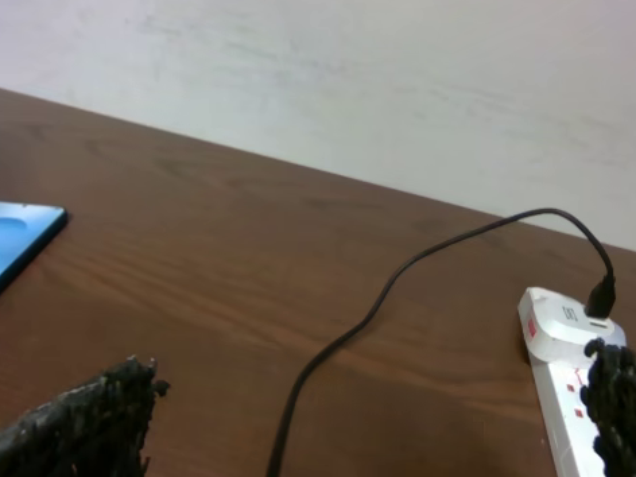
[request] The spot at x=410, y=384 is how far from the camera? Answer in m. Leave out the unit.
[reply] 0.312
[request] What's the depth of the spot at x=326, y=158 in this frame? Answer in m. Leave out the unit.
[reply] 0.629
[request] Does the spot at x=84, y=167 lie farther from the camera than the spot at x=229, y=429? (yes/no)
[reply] yes
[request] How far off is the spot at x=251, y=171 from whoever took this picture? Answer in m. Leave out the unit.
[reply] 0.593
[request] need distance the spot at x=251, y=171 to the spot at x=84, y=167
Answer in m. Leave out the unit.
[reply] 0.195
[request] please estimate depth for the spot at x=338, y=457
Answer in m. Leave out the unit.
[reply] 0.260
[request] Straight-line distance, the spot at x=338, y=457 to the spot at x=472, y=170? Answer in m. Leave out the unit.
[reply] 0.436
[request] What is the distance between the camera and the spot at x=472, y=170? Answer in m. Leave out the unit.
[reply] 0.578
